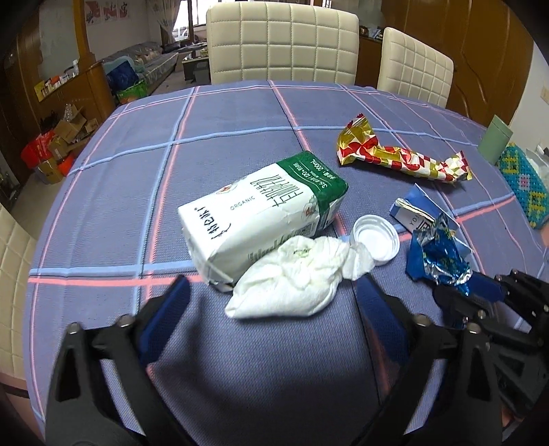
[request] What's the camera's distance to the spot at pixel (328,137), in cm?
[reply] around 23.8 centimetres
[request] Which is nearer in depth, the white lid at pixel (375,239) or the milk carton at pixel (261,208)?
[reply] the milk carton
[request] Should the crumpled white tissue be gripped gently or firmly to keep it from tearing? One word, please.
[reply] Gently
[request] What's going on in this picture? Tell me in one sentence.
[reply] A black gripper reaches toward a crumpled white tissue beside a carton on a cloth-covered table, with wrappers scattered around and pale chairs behind.
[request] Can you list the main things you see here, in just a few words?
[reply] Carton, crumpled tissue, wrappers, white cap, tablecloth, chairs
